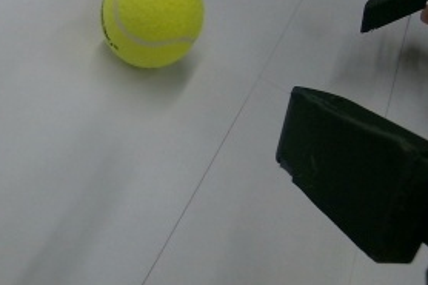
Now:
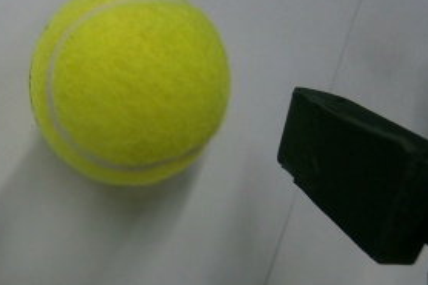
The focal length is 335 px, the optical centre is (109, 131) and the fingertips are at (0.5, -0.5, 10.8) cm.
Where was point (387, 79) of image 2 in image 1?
[316, 40]
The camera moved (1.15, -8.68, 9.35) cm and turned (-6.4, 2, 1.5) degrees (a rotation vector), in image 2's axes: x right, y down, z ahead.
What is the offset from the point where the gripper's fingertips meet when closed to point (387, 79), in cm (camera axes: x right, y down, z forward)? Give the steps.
Same point in image 1: (316, 40)
Lens distortion: small
Without the rotation = (316, 40) rotated by (6.4, -2, -1.5) degrees = (305, -5)
Disparity in y = -5 - 79 = -84 px
Pixels from centre = -5 - 131 = -136 px
Depth = (focal length * move down - pixels from centre * move ahead) / disparity = (335 * (-8.68) - (-136) * 9.35) / (-84) = (-2907.8 - (-1271.6)) / (-84) = -1636.2 / (-84) = 19.5 cm
Right of the camera: about 16.4 cm
Down from the camera: about -3.0 cm
From the fingertips = (right, down, depth) - fingertips = (16.4, -3.0, 19.5) - (0.5, -0.5, 10.8) = (15.9, -2.5, 8.7) cm
Between the fingers? no
